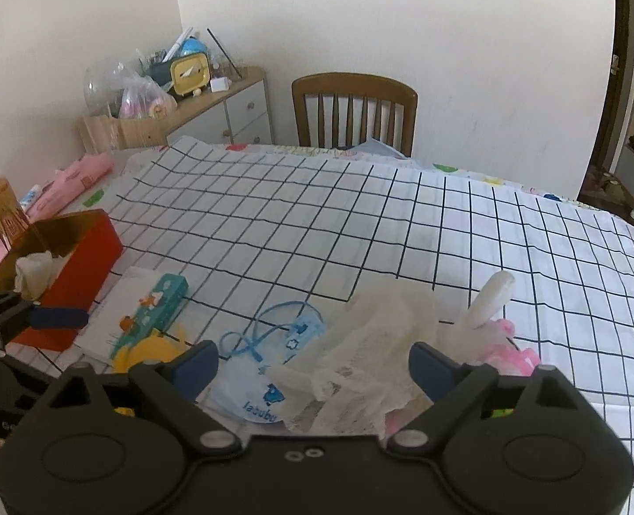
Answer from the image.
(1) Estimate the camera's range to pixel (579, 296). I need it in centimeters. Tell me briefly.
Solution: Pixel (579, 296) has a depth from the camera of 28.2 cm.
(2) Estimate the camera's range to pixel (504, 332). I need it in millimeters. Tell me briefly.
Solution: The camera sees pixel (504, 332) at a depth of 176 mm.
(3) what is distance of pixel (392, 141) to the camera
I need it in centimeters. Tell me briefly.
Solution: Pixel (392, 141) has a depth from the camera of 103.9 cm.
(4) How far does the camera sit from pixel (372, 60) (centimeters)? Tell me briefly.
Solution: Pixel (372, 60) appears at a camera distance of 98.0 cm.
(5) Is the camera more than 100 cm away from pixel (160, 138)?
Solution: No.
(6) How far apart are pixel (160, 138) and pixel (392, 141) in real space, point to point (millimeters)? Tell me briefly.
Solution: The distance separating pixel (160, 138) and pixel (392, 141) is roughly 726 mm.
